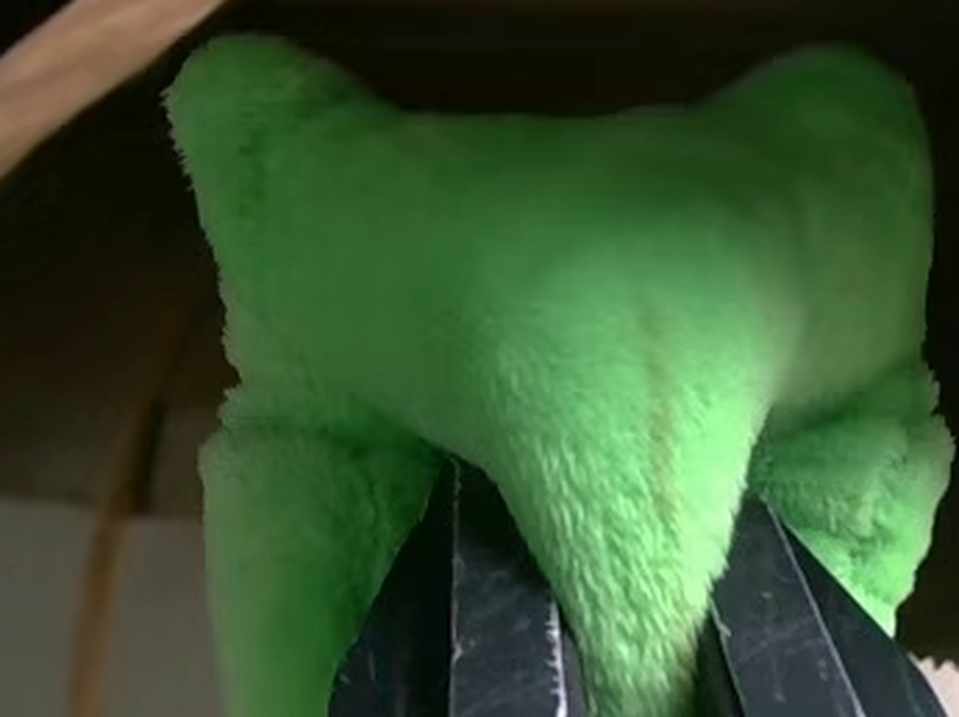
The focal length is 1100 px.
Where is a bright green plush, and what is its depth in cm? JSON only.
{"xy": [646, 312], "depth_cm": 7.2}
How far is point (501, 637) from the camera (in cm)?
6.3
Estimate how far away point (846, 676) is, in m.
0.063
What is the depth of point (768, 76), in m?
0.104
